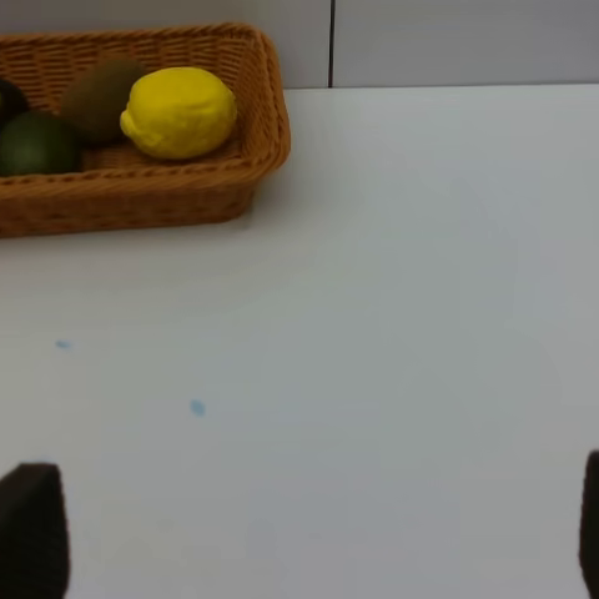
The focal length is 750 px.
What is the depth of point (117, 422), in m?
0.438
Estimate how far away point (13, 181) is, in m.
0.479
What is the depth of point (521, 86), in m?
0.676
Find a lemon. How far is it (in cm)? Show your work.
Location: (180, 115)
Edges: (122, 113), (236, 113)
Size in pixels = 236 − 122 = 114 px
True size ≈ 8.4 cm
Depth = focal length × true size ÷ size in pixels = 750 × 8.4 ÷ 114 = 55.3 cm
